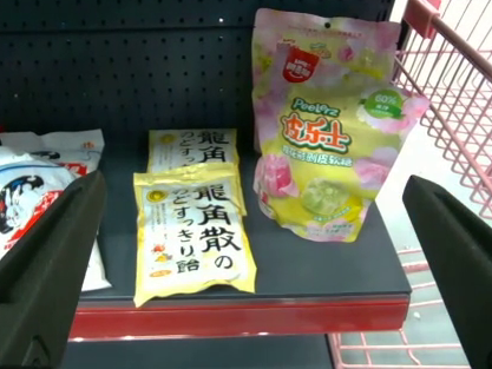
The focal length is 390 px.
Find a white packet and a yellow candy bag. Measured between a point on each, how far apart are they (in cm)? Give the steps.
White packet: at (18, 183), depth ≈ 41.8 cm
Yellow candy bag: at (194, 244), depth ≈ 41.2 cm
Difference across the image ≈ 20.0 cm
Depth difference = 41.8 - 41.2 = 0.6 cm
Total distance = √(difference across the image² + depth difference²) = √(20.0² + 0.6²) = 20.0 cm
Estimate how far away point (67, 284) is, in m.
0.099
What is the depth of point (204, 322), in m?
0.400
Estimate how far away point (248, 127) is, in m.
0.567
